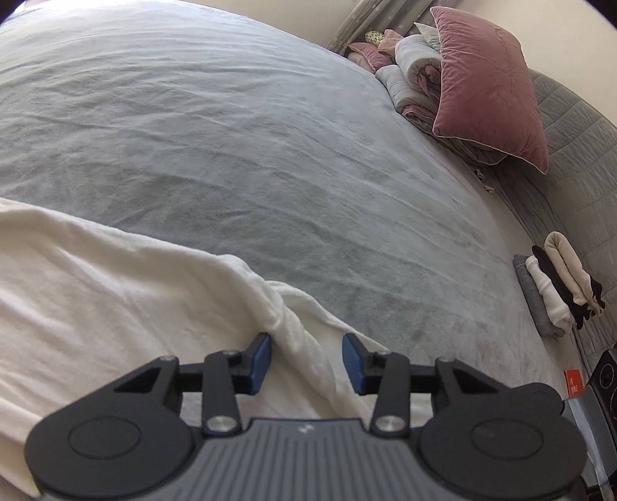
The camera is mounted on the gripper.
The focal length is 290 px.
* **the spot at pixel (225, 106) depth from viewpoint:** 0.31 m
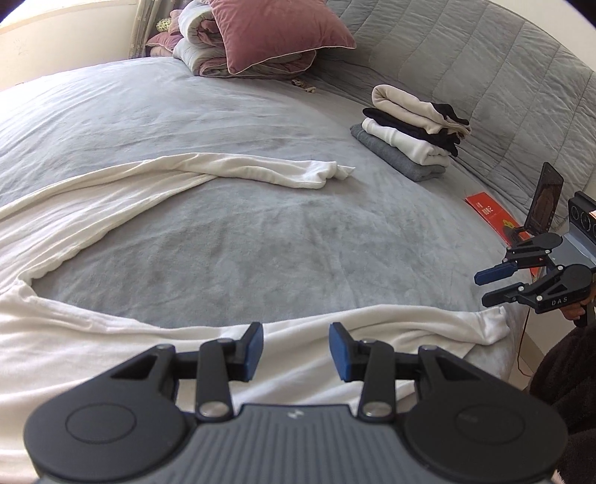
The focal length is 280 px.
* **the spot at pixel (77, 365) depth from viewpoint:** 0.13 m
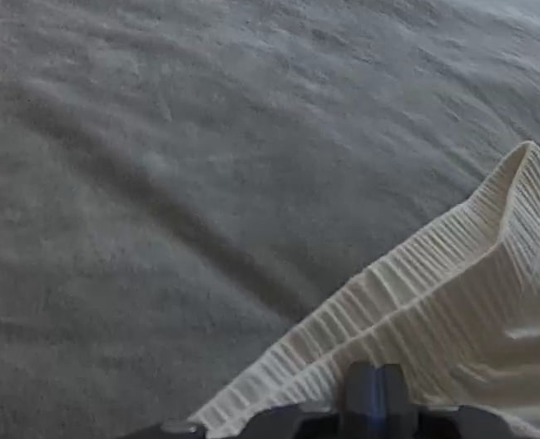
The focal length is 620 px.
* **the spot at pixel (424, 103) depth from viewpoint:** 0.27 m
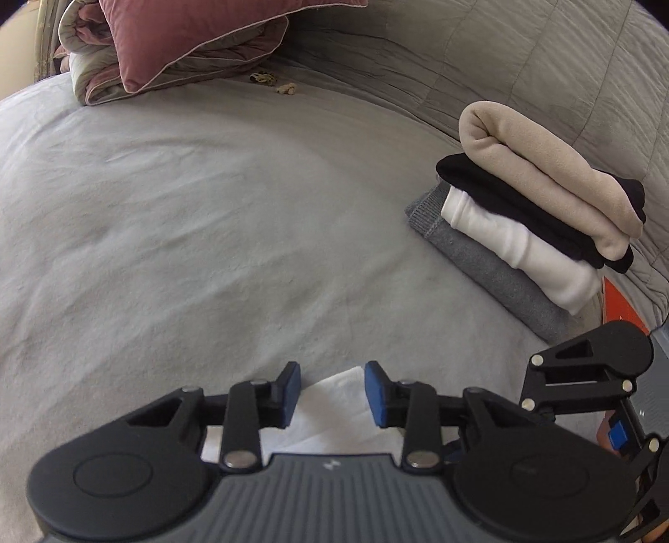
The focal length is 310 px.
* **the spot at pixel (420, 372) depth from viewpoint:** 0.19 m
